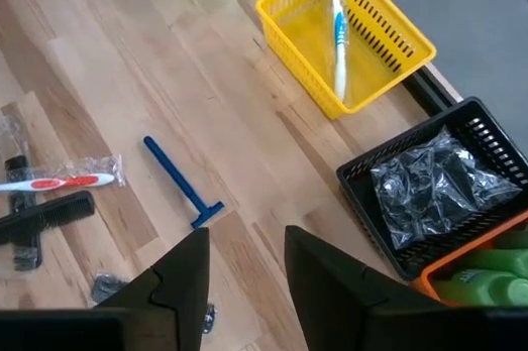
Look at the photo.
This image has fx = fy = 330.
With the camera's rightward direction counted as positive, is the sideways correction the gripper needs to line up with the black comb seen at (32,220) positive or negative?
Negative
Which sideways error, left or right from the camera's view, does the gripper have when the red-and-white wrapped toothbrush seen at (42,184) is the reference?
Right
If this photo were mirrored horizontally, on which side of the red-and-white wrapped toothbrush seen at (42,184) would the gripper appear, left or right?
Left
